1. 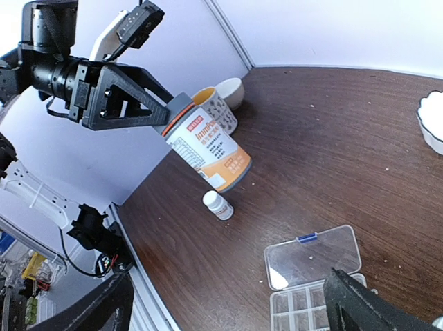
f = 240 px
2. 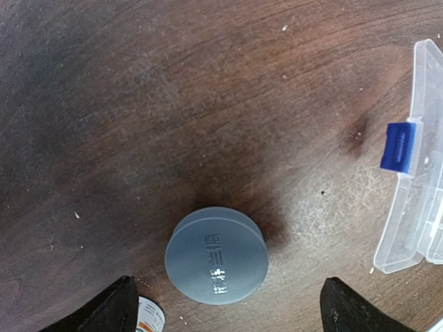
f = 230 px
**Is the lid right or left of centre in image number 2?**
right

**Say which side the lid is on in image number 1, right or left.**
right

